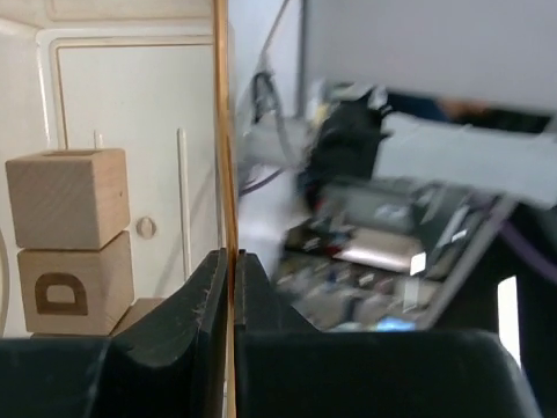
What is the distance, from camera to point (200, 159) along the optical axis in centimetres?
17.0

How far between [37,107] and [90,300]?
79 millimetres

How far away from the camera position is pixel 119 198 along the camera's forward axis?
0.527 ft

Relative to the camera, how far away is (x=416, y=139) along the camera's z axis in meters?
0.496

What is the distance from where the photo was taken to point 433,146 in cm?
49.0

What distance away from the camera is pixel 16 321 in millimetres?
171

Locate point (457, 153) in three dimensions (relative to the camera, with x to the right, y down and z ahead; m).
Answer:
(0.189, -0.059, 0.488)

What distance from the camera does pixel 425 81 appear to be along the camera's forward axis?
0.839 metres

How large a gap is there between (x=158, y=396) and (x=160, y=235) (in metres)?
0.130

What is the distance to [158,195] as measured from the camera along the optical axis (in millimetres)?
172

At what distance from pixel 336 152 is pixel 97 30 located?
372mm

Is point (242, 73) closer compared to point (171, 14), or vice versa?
point (171, 14)

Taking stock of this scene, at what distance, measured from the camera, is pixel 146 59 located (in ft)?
0.524

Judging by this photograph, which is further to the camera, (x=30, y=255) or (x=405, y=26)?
(x=405, y=26)

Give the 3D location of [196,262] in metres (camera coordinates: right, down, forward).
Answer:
(-0.032, 0.021, 0.177)

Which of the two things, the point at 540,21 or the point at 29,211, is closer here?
the point at 29,211

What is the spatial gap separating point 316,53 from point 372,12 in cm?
12.9
